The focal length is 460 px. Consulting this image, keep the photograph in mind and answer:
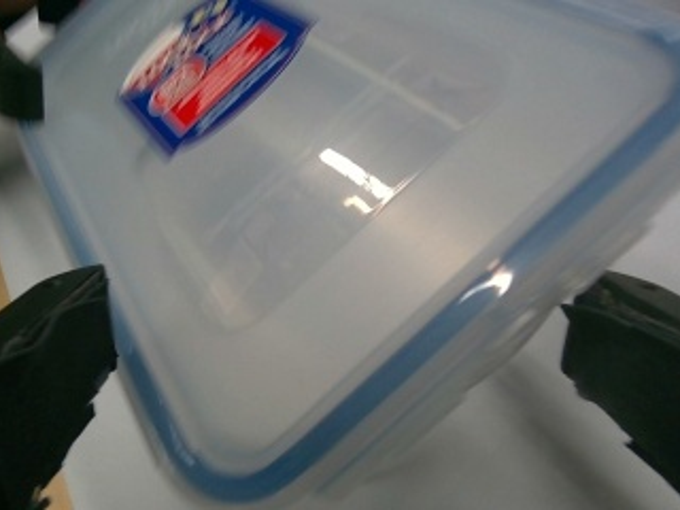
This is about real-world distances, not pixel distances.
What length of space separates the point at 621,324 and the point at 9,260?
0.268 metres

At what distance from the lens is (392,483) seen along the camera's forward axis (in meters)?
0.131

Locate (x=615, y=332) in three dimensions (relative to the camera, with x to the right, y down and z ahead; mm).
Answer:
(44, 12, 78)

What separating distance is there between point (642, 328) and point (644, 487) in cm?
6.4

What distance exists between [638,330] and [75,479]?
0.606 feet

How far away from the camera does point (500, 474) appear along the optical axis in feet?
0.406

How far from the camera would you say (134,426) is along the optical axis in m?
0.165

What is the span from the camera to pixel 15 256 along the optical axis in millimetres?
229

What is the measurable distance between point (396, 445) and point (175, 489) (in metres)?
0.073

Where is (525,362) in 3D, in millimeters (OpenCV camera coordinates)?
(51, 30, 134)

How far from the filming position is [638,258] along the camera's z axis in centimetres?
13.6

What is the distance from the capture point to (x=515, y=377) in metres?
0.132

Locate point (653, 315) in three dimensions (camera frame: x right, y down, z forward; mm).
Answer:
(49, 9, 76)

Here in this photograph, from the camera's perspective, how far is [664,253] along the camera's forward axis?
135 millimetres

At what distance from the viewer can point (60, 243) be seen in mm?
219

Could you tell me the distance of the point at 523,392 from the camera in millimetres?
130
